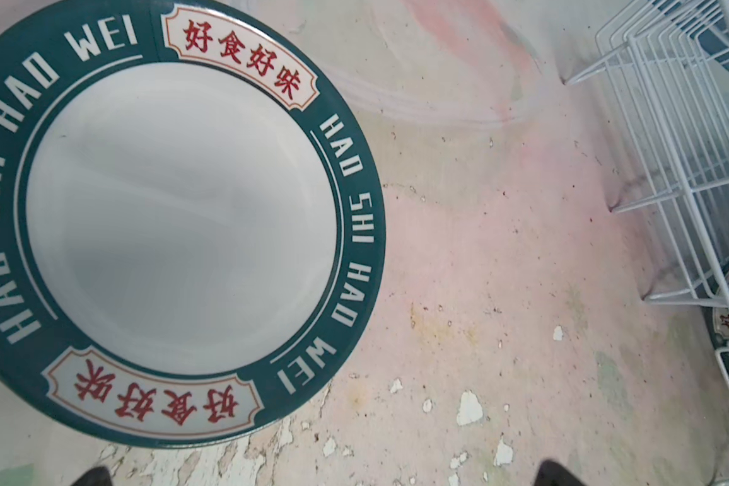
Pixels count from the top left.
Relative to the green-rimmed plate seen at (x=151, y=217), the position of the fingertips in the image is lower.
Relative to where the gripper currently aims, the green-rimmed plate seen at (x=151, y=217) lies 0.073 m to the left and 0.010 m up.
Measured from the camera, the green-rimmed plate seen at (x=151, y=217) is 0.188 m away.
